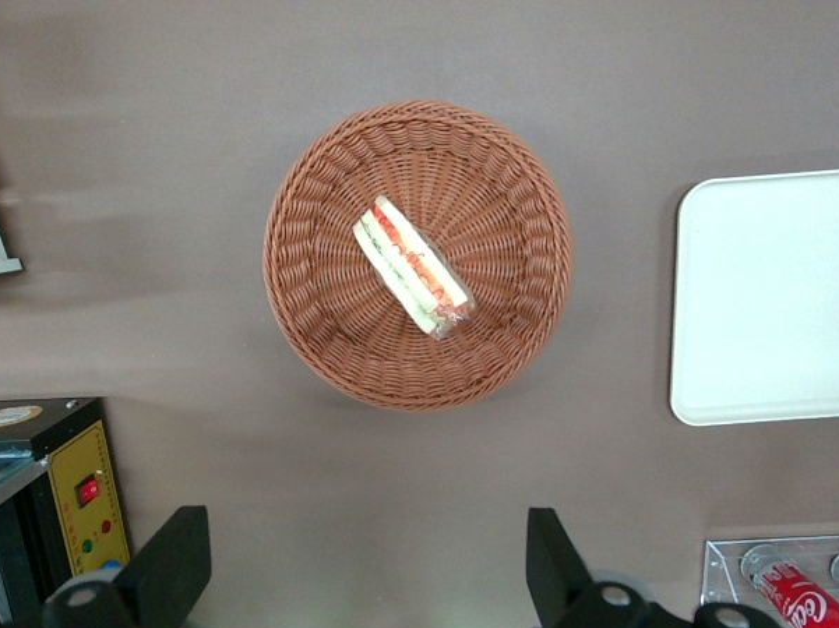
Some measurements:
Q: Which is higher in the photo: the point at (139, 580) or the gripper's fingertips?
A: The gripper's fingertips.
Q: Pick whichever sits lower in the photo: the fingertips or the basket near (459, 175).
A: The fingertips.
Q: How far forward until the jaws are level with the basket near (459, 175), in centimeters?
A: Approx. 40.2 cm.
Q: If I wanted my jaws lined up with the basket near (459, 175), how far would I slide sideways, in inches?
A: 2.4 in right.
